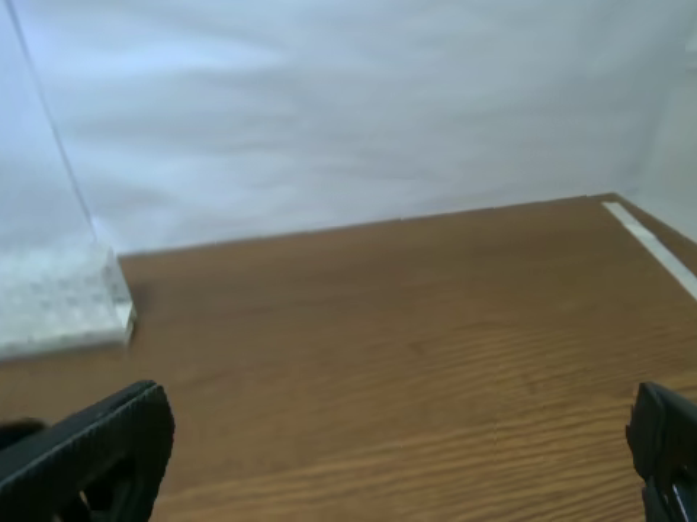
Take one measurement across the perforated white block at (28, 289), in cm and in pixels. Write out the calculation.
Actual size ~ 9.8 cm
Opposite edges: (24, 252), (36, 352)
Size in the image = sqrt((36 - 24)**2 + (352 - 252)**2) = 101 px
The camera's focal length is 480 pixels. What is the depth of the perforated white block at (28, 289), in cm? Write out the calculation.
Distance = focal length * actual size / size in the image = 480 * 9.8 / 101 = 46.6 cm
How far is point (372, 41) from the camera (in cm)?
56.9
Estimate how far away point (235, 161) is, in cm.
59.9
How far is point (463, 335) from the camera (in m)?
0.479
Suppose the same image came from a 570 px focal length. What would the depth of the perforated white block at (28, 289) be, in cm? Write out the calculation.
Distance = focal length * actual size / size in the image = 570 * 9.8 / 101 = 55.3 cm
